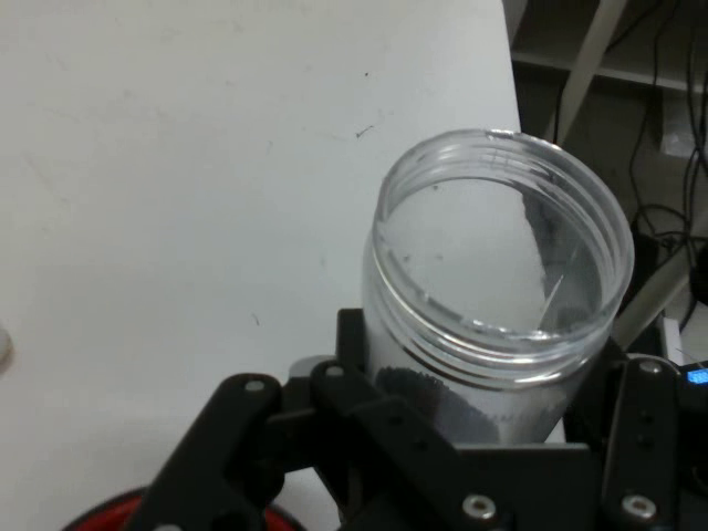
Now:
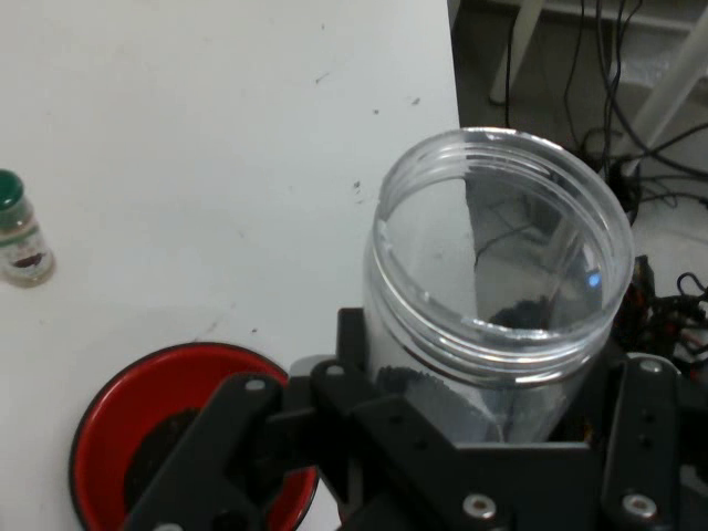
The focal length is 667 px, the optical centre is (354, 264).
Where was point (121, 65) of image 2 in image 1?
[126, 110]
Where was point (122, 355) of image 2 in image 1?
[85, 484]
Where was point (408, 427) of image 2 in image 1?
on the gripper
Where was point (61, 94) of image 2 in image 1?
[50, 141]
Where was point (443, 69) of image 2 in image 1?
[508, 126]
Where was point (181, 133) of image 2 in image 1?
[191, 191]
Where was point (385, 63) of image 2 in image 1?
[439, 117]
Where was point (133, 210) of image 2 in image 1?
[121, 285]
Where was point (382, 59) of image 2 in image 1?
[435, 112]
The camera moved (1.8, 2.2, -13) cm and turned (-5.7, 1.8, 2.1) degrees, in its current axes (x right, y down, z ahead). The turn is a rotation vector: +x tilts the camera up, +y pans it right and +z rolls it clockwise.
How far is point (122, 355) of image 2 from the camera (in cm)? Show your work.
Same point in image 1: (85, 484)
Lens distortion: small
Without the rotation = (85, 484) rotated by (5.7, -1.8, -2.1) degrees = (75, 425)
Shift in y = 425 - 355 = 70 px
Pixels from centre = 425 - 264 = 161 px
Depth = (focal length × move down - pixels from centre × move ahead) / shift = (667 × 2.2 - 161 × (-13)) / 70 = (1467.4 - (-2093)) / 70 = 3560.4 / 70 = 50.9 cm
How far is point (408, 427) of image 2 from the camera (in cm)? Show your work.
Same point in image 1: it moves with the camera, so can't triangulate
Depth ≈ 11.6 cm
